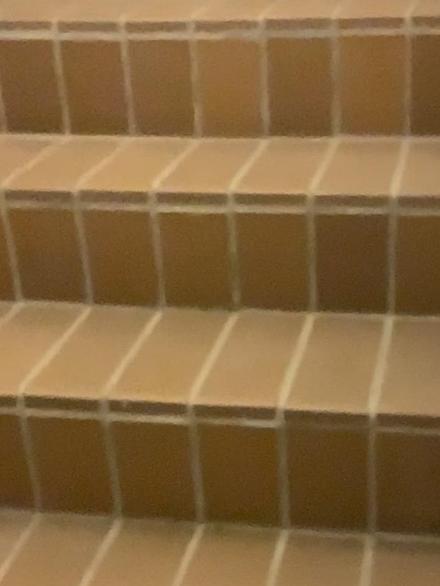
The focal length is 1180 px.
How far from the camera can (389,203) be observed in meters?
1.56

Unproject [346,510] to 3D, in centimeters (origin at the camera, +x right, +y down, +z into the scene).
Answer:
(15, 26, 140)

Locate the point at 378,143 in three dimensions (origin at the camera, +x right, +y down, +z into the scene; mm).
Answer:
(230, -215, 1723)

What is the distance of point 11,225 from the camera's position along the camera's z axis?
1671 millimetres

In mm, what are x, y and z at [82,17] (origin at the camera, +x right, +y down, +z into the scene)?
(-210, -422, 1852)

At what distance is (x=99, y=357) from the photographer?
59.4 inches

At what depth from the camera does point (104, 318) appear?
1.61 metres

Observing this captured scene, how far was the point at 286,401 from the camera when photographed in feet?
4.52

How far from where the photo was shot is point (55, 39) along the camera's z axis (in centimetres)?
185

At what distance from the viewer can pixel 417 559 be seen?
137 centimetres

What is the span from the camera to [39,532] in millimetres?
1465

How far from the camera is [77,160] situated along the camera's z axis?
174 centimetres
